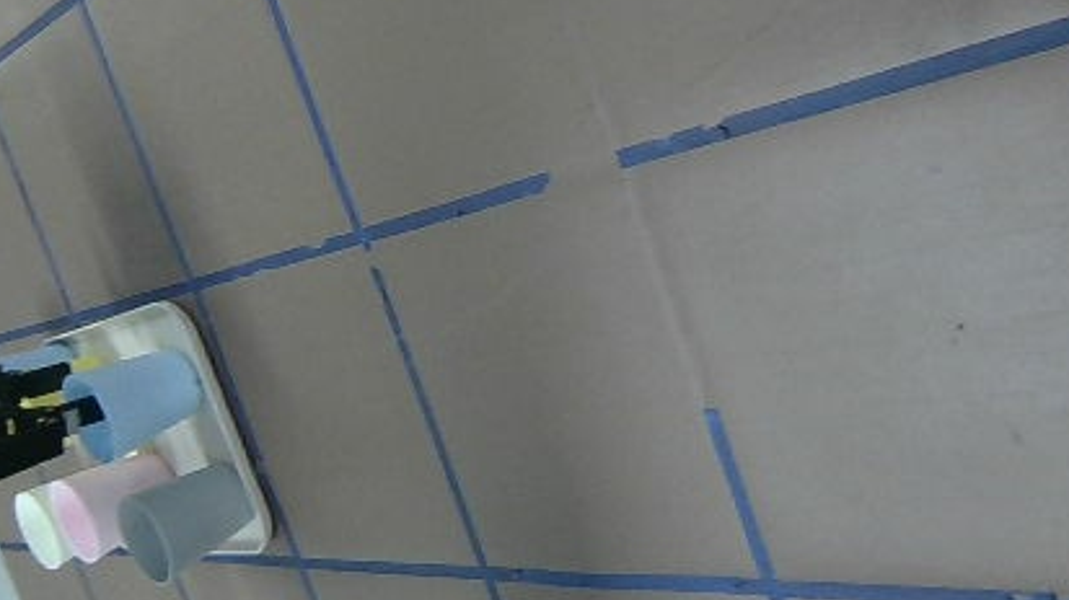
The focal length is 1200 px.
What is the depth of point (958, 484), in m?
0.524
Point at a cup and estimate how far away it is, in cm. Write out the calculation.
Position in the image: (182, 518)
Endpoints: (168, 483), (203, 552)
Apparent size = √((203 - 168)² + (552 - 483)²) = 77 px
Real size ≈ 5.7 cm
Distance from the camera = focal length · real size / apparent size = 1200 · 5.7 / 77 = 88.8 cm
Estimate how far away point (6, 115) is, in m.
1.062
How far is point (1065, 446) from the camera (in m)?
0.480
